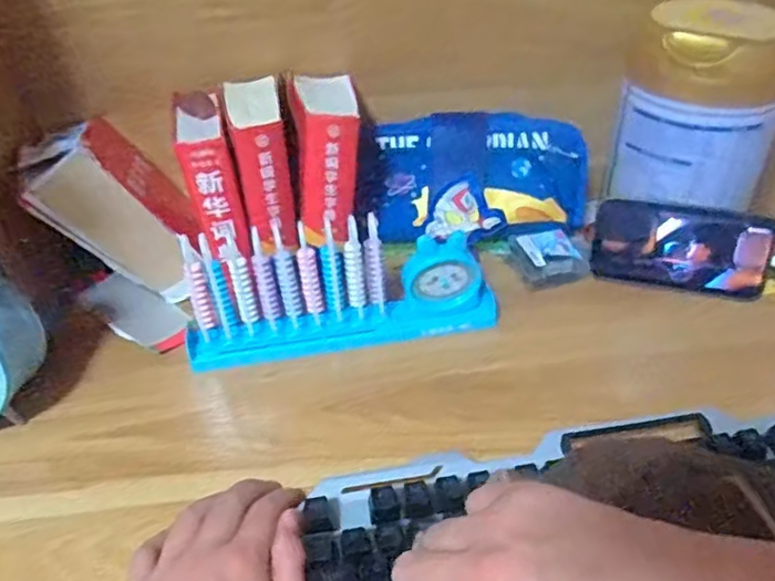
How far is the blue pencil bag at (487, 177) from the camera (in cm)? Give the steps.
Edges: (359, 180), (588, 176)
Physical size across the line of sight: about 21.1 cm
Size in the image = sqrt((588 - 359)^2 + (180 - 176)^2) = 229 px
Focal length: about 680 px
Depth = focal length * physical size / size in the image = 680 * 21.1 / 229 = 62.7 cm
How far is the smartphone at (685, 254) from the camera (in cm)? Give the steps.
Edges: (593, 232), (772, 259)
Physical size across the line of sight: about 15.7 cm
Size in the image = sqrt((772 - 593)^2 + (259 - 232)^2) = 181 px
Depth = focal length * physical size / size in the image = 680 * 15.7 / 181 = 59.0 cm
